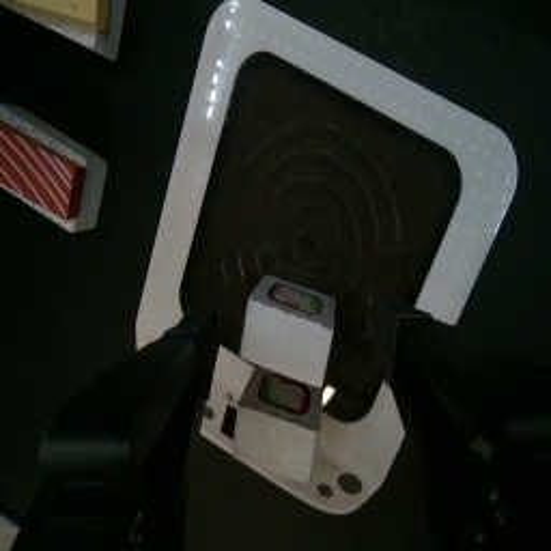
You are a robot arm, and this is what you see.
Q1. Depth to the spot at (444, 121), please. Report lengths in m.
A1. Around 0.157 m.

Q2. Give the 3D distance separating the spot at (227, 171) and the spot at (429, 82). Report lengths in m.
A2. About 0.109 m.

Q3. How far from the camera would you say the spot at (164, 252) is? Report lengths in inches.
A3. Depth: 7.7 in.

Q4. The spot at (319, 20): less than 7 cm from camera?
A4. no

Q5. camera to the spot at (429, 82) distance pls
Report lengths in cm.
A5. It's roughly 16.5 cm from the lens.

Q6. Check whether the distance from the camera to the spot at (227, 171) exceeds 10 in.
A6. no

